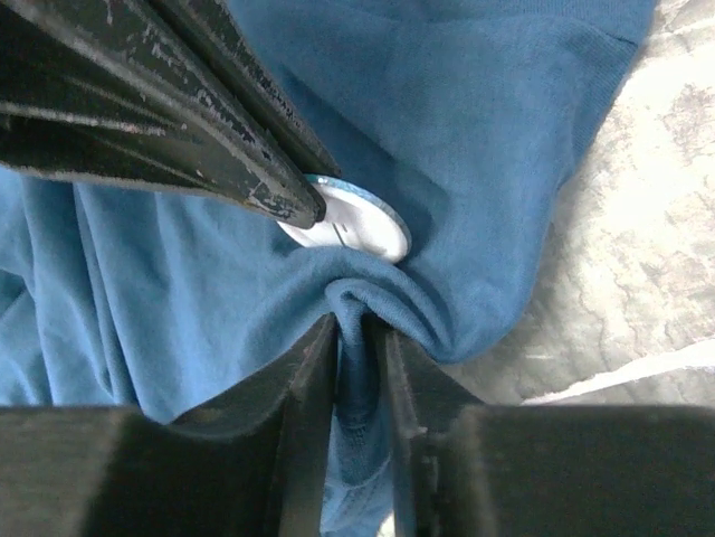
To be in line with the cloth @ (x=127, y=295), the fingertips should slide 0.106 m left.
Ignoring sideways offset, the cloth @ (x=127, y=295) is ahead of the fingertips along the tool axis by 0.046 m.
